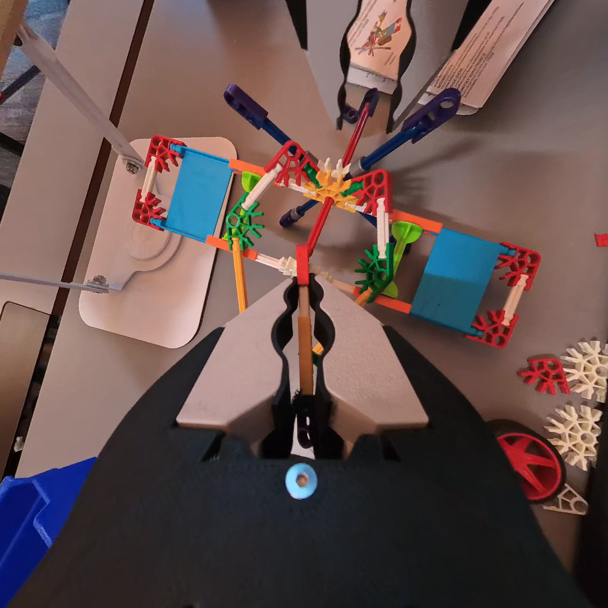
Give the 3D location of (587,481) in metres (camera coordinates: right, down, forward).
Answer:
(0.177, 0.111, 0.159)

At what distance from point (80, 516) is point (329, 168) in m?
0.174

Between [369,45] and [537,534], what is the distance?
31.9 cm

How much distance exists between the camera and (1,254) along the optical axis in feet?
1.166

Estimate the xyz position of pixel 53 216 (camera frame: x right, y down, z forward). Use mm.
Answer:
(-329, -115, 335)

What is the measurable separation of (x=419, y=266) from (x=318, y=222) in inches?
3.76

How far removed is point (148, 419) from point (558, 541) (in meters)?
0.250

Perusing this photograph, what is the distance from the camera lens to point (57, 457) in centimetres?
28.1

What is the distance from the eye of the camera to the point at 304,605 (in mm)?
36

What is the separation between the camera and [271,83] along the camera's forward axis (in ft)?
0.872

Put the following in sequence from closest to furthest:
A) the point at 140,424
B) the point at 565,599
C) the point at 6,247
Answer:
1. the point at 565,599
2. the point at 140,424
3. the point at 6,247

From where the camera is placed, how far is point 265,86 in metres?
0.267

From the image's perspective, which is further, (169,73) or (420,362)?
(169,73)

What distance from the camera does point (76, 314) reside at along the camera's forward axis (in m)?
0.301

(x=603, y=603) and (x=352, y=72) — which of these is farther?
(x=352, y=72)

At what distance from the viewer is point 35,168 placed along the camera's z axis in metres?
0.359

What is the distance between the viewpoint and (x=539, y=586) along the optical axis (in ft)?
0.125

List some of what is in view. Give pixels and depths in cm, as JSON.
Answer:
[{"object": "toy model", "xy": [328, 187], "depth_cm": 15.9}, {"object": "white base plate", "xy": [157, 296], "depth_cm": 26.8}, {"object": "counter", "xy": [197, 65], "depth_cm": 29.8}, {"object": "red wheel", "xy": [529, 464], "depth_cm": 16.0}, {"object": "orange rod", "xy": [305, 355], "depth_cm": 11.9}]
